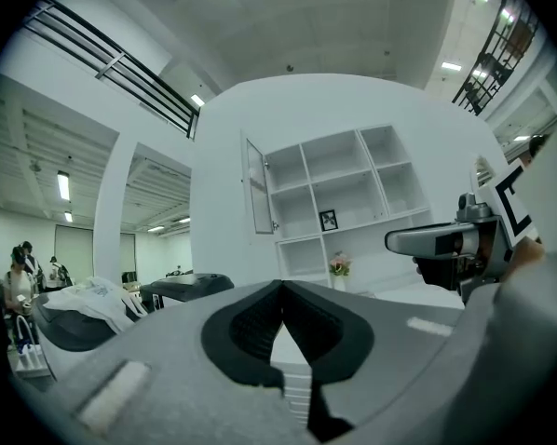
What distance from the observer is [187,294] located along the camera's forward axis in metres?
0.673

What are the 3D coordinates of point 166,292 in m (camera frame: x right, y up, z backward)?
(-0.674, -0.434, -0.674)

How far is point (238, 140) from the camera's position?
1.357m

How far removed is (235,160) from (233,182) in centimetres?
24.2

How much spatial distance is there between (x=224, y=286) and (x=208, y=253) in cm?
57.6

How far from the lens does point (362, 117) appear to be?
94.3 centimetres

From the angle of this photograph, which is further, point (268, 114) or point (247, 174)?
point (268, 114)

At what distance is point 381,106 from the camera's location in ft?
2.891

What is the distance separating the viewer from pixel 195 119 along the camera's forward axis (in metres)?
1.802

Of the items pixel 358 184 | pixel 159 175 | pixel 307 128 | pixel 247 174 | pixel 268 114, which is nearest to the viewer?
pixel 247 174

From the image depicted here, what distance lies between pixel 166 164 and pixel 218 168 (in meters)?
0.706

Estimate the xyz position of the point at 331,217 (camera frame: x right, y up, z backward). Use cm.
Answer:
(38.3, 3.5, -98.8)

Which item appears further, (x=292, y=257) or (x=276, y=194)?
(x=292, y=257)

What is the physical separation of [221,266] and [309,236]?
941 millimetres

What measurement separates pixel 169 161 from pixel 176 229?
3.807m

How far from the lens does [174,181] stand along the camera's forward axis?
2.064 m

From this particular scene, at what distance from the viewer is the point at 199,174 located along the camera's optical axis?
4.957ft

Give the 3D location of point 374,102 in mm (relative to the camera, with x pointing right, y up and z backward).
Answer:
(916, 1117, -903)

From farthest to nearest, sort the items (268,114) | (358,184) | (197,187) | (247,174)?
1. (197,187)
2. (268,114)
3. (358,184)
4. (247,174)

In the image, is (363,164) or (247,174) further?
(363,164)

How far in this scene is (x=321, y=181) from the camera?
0.811 m

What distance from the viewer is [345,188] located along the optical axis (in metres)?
0.975

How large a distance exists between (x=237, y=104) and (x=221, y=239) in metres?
1.708
